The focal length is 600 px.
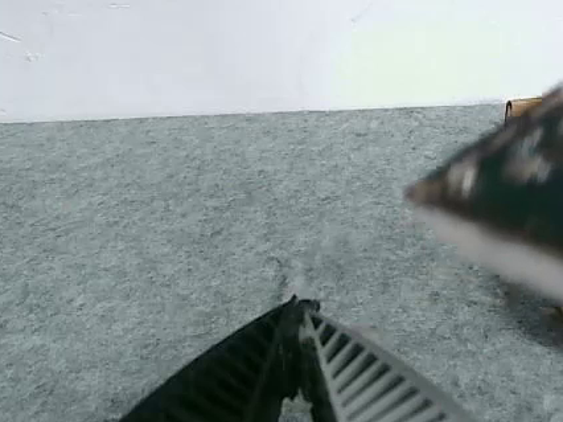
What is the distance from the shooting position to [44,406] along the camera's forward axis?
0.268 meters

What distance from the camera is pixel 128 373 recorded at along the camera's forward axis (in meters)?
0.275

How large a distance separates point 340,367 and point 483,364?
16.3cm

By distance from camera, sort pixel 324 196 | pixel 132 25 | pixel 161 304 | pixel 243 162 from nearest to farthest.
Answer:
pixel 161 304, pixel 324 196, pixel 243 162, pixel 132 25

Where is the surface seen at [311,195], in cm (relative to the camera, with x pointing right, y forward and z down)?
(1.9, 37.1, -1.0)

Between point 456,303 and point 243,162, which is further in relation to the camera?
point 243,162

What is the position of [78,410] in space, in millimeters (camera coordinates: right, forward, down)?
(-87, 263, 86)

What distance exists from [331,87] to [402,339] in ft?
0.808

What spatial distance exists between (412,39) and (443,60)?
0.090 feet

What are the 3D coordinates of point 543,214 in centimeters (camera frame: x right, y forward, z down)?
(2.9, 6.4, 0.0)

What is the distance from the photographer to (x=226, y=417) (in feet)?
0.308

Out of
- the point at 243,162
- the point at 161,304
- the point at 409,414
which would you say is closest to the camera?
the point at 409,414

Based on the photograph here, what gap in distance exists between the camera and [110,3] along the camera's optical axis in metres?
0.456

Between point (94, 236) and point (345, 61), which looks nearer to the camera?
point (94, 236)

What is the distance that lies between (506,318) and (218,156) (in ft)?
0.780

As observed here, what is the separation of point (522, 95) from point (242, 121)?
0.213m

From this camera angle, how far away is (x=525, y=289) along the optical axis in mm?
278

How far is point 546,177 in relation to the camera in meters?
0.069

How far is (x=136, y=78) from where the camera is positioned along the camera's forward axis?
19.26 inches

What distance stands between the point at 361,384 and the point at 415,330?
17.6cm

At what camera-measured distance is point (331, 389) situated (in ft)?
0.328

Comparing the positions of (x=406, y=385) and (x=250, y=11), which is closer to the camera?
(x=406, y=385)

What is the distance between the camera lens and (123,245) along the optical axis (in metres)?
0.358
